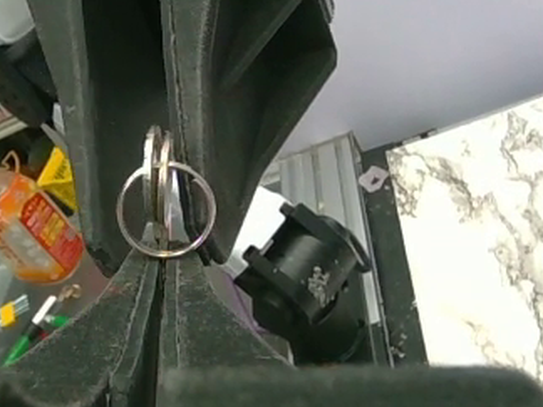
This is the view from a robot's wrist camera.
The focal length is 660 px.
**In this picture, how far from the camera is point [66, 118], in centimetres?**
14.6 centimetres, roughly.

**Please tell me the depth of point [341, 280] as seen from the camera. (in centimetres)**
51.4 centimetres from the camera.

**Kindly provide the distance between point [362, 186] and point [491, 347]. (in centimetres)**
Straight line: 25.2 centimetres.

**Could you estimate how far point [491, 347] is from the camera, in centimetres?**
Roughly 54.1 centimetres.

